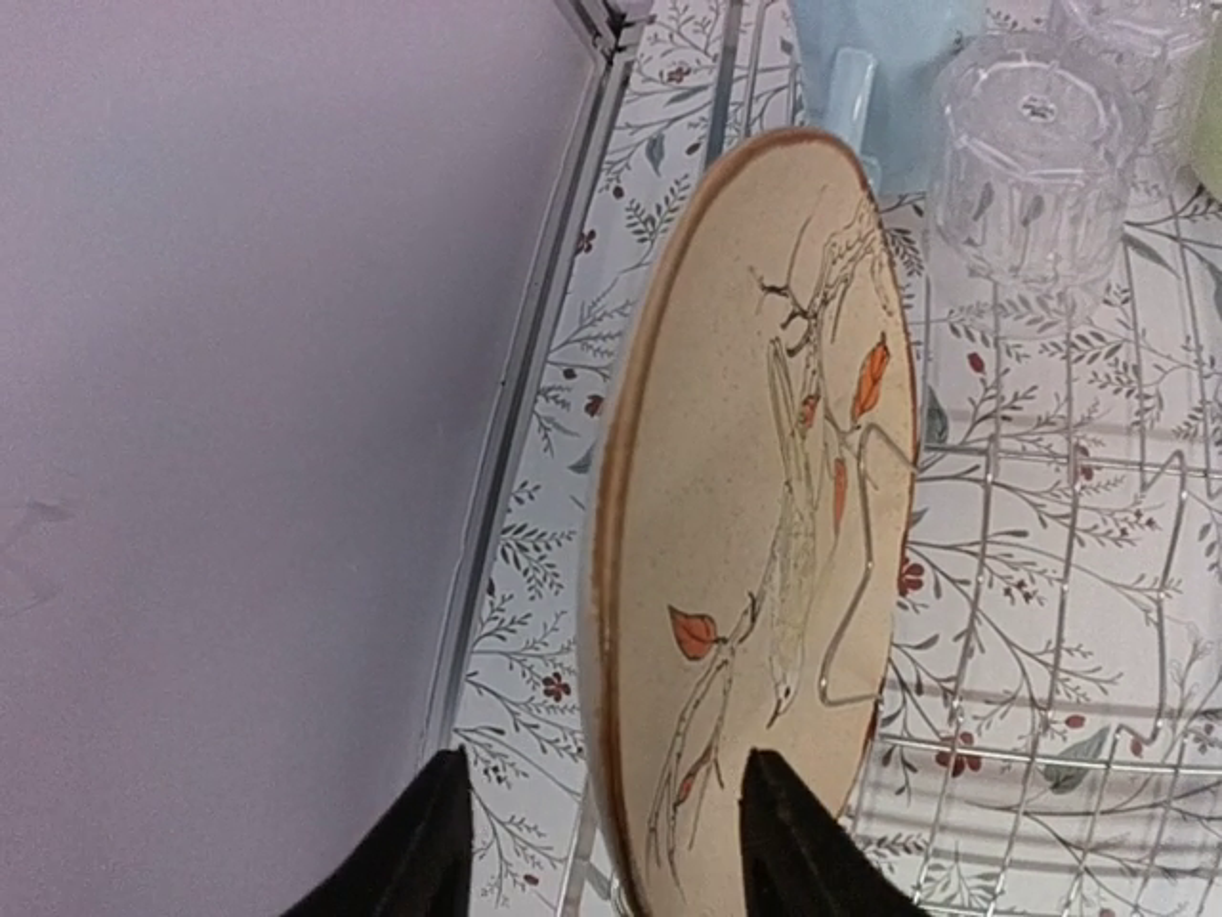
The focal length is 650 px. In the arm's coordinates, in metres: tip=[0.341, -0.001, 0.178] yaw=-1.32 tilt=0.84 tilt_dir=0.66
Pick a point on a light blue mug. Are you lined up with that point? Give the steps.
Light blue mug: at (875, 56)
Going straight down, the gripper lands at: (783, 697)
Offset right in the picture ≈ 0.072 m
Offset up in the picture ≈ 0.202 m
Picture right, in the arm's axes = (cos(yaw), sin(yaw)) = (cos(-1.32), sin(-1.32)) = (0.248, -0.969)
Picture up, in the arm's axes = (-sin(yaw), cos(yaw)) = (0.969, 0.248)
Move = offset right × picture right + offset up × picture up = 0.072 × (0.248, -0.969) + 0.202 × (0.969, 0.248) = (0.214, -0.020) m
New position = tip + move = (0.341, -0.001) + (0.214, -0.020) = (0.555, -0.021) m
Length of the move = √(0.214² + (-0.020)²) = 0.215 m
Lined up (within 0.02 m)? 0.215 ≥ 0.02, so no
